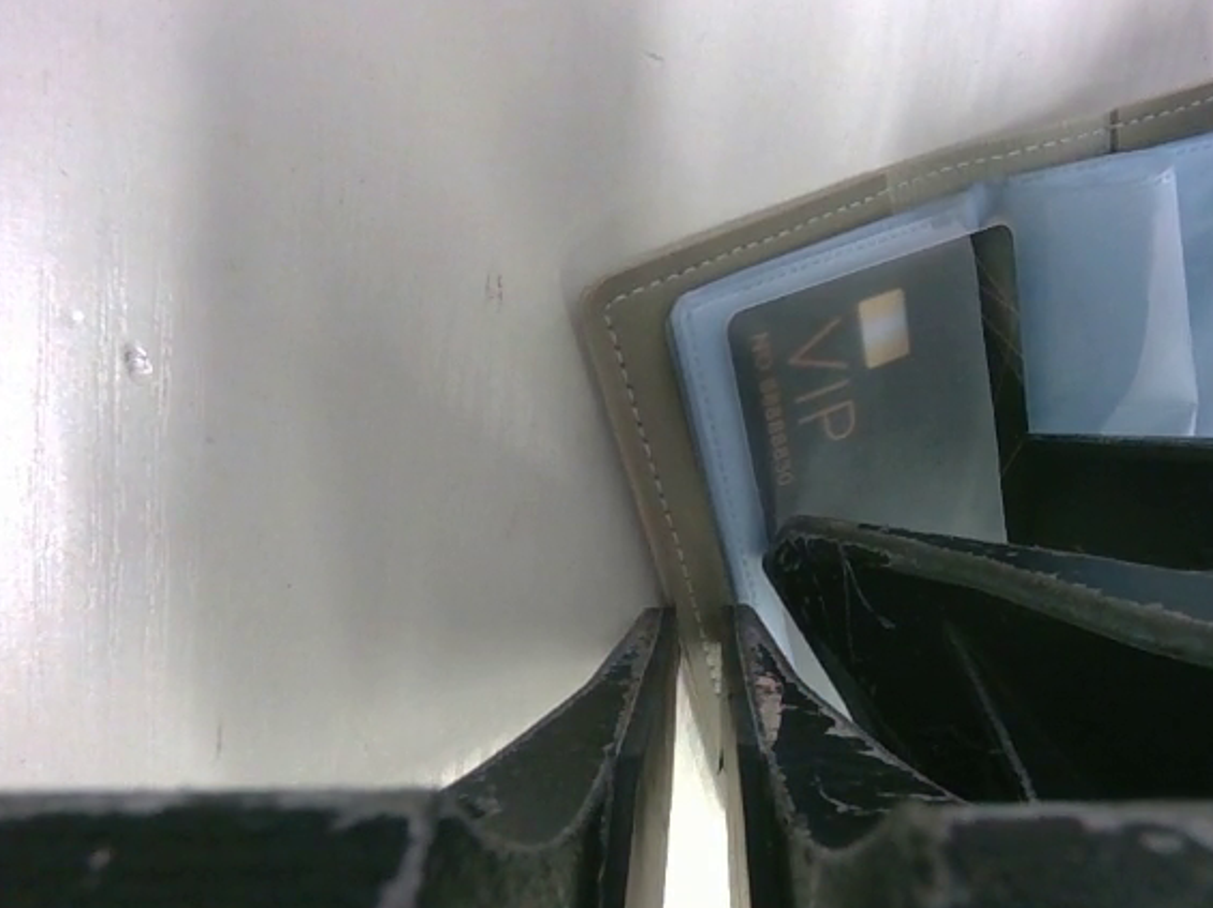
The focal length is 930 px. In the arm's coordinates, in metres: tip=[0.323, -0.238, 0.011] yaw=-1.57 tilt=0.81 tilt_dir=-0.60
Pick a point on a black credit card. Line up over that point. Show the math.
Black credit card: pixel (859, 357)
Going straight down, the gripper lands at: (678, 616)
Error right in the picture: about 0.028 m
Error up in the picture: about 0.042 m
Picture right, in the arm's axes = (cos(yaw), sin(yaw)) = (cos(-1.57), sin(-1.57)) = (0.001, -1.000)
Picture up, in the arm's axes = (-sin(yaw), cos(yaw)) = (1.000, 0.001)
Move = error right * picture right + error up * picture up = 0.028 * (0.001, -1.000) + 0.042 * (1.000, 0.001) = (0.042, -0.028) m
New position = tip + move = (0.323, -0.238) + (0.042, -0.028) = (0.365, -0.266) m
Length of the move = sqrt(0.042^2 + (-0.028)^2) = 0.050 m
Lined up before moving (within 0.02 m)? 0.050 >= 0.02, so no
